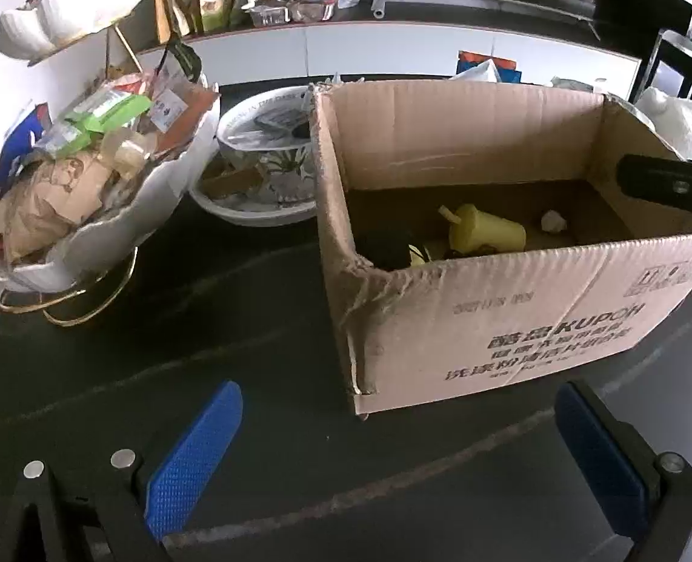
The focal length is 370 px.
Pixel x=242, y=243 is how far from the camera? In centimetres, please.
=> 33.9
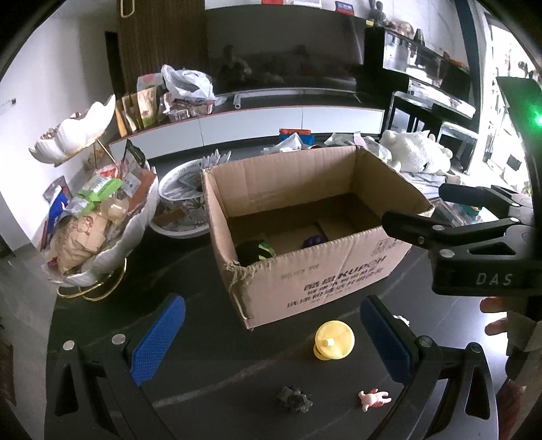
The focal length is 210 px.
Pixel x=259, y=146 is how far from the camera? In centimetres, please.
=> 128.6
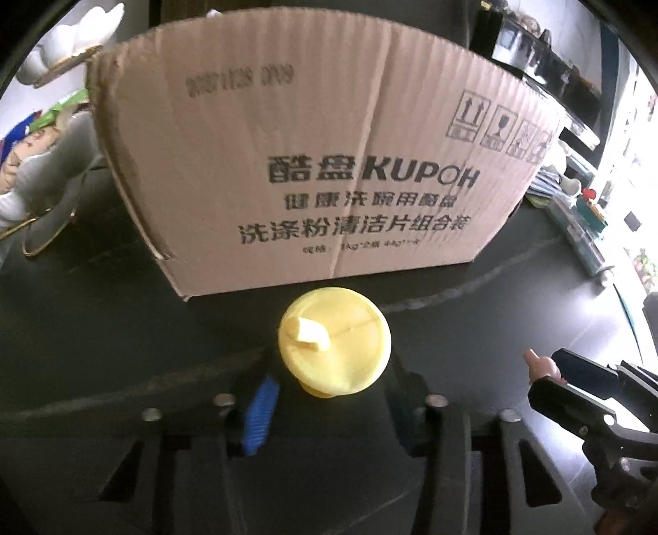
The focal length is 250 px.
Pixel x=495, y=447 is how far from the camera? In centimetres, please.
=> 5.4
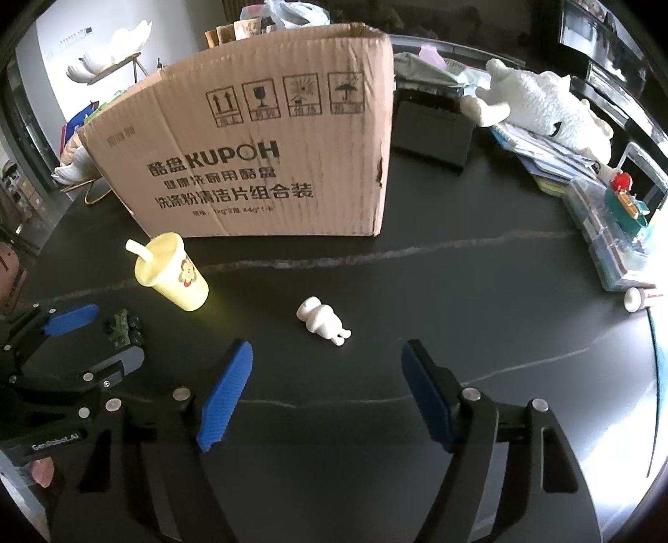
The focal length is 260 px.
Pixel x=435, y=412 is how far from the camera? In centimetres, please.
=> 7.0
